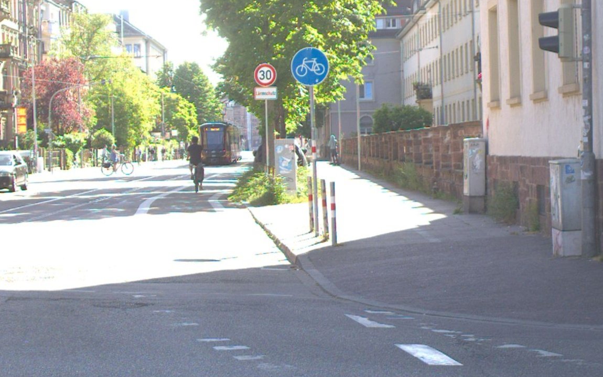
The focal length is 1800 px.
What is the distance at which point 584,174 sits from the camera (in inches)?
795

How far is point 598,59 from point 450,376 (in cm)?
873

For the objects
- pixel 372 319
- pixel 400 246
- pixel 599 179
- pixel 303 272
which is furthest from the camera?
pixel 400 246

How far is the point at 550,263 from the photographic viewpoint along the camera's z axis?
20.1m

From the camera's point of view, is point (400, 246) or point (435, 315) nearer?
point (435, 315)

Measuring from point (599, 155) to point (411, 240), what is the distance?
18.9 feet

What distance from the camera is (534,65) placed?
27.6 metres

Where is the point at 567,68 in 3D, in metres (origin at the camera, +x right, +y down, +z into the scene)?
(3.46, -1.55, 23.40)

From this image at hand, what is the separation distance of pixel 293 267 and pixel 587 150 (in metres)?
4.30

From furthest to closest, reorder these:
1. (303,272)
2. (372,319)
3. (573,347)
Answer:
(303,272), (372,319), (573,347)

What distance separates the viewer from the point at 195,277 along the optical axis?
838 inches

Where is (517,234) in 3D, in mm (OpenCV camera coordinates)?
(2990, 637, 24968)

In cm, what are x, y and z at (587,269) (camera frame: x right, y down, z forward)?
(304, 85, 1916)

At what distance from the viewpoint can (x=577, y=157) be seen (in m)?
22.7

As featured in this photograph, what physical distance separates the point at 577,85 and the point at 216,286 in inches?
221

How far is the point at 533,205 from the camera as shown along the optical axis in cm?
2703

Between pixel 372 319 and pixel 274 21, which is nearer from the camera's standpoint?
pixel 372 319

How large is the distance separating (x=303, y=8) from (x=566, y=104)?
24267 millimetres

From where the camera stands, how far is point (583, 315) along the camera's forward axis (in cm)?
1616

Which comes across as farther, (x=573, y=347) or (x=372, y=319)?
(x=372, y=319)

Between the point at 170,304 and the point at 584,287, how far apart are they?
4.13m

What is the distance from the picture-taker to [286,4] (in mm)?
47923

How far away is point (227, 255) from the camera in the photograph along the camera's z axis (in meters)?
25.7
